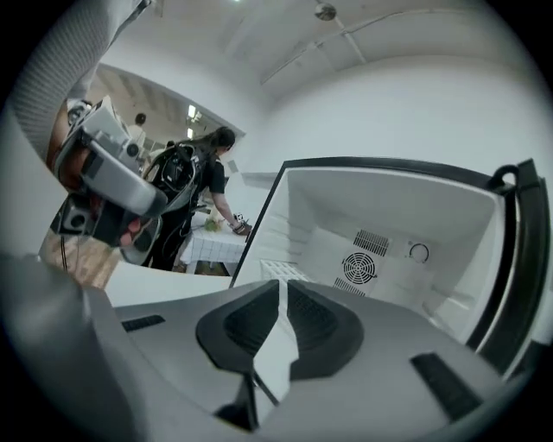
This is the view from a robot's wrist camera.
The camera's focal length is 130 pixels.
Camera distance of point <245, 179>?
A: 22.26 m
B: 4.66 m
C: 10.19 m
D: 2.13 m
D
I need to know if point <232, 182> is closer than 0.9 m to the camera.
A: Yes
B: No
B
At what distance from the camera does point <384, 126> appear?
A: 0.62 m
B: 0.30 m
A
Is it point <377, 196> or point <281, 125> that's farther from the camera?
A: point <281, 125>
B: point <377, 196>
A
